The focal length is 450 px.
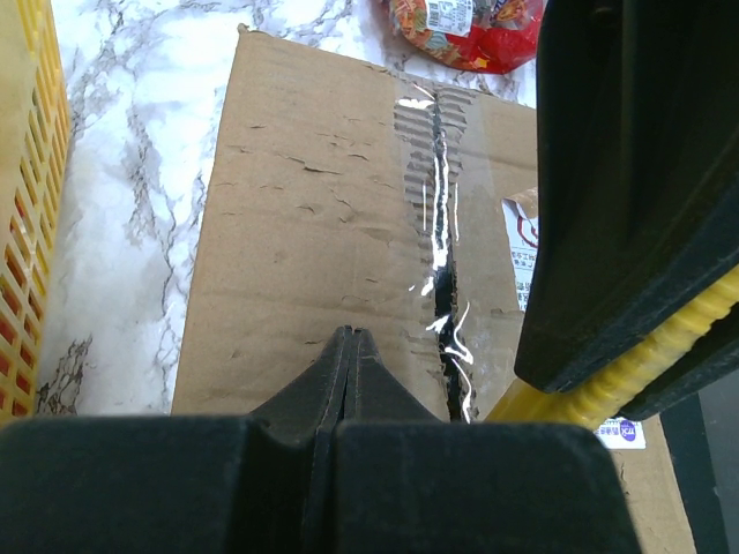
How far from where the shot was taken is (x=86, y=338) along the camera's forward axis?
29.3 centimetres

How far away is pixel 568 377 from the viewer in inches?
3.31

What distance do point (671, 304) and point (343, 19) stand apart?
54.2 centimetres

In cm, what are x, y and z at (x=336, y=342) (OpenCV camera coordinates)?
(-1.0, 1.7, 12.9)

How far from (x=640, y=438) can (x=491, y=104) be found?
166 mm

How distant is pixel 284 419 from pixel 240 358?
6.8 centimetres

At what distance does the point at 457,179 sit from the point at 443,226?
0.027m

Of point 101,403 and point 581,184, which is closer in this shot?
point 581,184

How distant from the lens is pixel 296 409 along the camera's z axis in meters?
0.082

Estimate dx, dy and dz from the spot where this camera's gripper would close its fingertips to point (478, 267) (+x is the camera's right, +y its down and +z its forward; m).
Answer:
(0.049, -0.025, 0.035)

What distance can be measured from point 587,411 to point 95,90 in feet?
1.418

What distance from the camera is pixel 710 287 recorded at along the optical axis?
0.068 meters

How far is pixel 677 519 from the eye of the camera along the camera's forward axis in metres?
0.167

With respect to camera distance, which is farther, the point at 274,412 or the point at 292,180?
the point at 292,180

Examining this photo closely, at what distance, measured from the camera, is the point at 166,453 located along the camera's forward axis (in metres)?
0.032

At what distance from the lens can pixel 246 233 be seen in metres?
0.157

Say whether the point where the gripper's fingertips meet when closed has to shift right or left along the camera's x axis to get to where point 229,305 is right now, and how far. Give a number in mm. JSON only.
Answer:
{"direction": "left", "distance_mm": 40}

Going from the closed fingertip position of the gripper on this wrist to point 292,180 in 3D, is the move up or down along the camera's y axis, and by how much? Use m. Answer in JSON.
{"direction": "up", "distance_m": 0.057}

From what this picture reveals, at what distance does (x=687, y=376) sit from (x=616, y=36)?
0.211 feet

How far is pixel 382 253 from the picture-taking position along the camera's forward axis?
0.171 meters

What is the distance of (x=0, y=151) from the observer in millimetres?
189

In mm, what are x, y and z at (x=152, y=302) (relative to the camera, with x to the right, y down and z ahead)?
(-155, 14, 317)

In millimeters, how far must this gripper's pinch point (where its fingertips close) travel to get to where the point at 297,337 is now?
18

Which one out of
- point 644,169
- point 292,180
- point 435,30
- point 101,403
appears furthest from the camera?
point 435,30

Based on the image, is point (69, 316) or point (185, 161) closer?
point (69, 316)

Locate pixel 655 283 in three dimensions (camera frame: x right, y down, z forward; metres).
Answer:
(0.041, 0.000, 0.065)

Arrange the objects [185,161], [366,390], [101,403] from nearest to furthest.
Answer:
[366,390] < [101,403] < [185,161]
